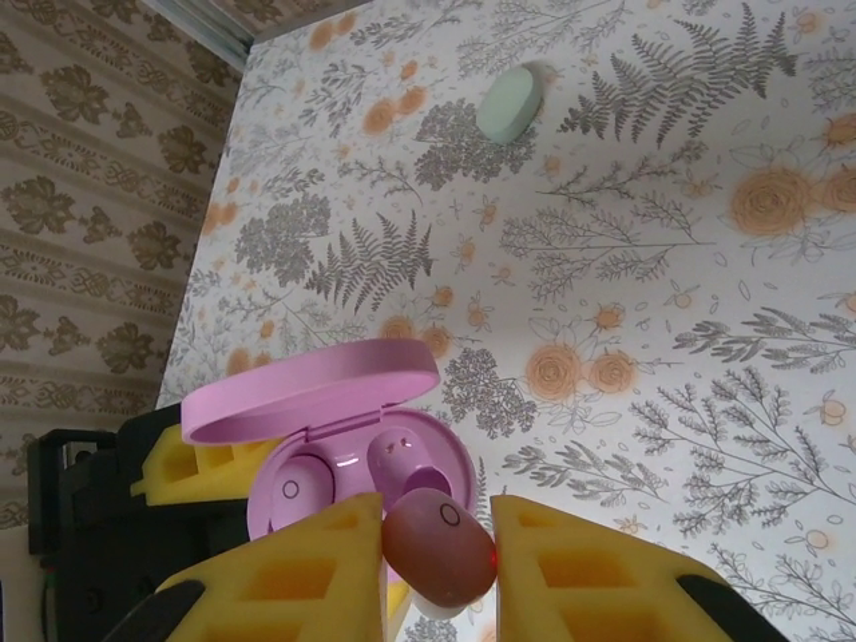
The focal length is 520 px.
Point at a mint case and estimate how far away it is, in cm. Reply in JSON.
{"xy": [511, 104], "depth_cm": 41.7}
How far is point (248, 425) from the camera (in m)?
0.129
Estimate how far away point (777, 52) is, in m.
0.338
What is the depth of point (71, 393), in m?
0.637
